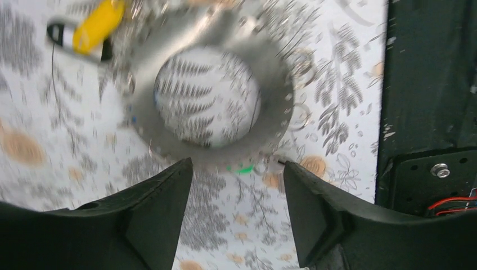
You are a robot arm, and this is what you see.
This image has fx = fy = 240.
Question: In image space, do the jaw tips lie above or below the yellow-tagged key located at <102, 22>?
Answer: Below.

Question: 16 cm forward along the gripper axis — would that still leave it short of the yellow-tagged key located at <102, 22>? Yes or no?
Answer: No.

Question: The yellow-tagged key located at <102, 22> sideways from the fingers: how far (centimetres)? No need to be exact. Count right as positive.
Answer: -9

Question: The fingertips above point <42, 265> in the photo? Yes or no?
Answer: Yes.

